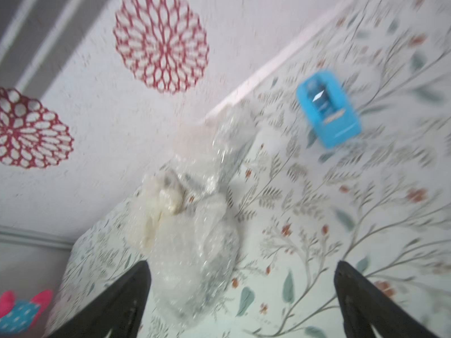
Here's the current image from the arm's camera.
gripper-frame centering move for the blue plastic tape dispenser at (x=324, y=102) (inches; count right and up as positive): (4.2, 1.8)
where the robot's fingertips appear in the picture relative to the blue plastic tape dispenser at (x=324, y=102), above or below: below
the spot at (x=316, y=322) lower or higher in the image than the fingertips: lower
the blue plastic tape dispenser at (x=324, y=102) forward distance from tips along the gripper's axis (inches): 7.9
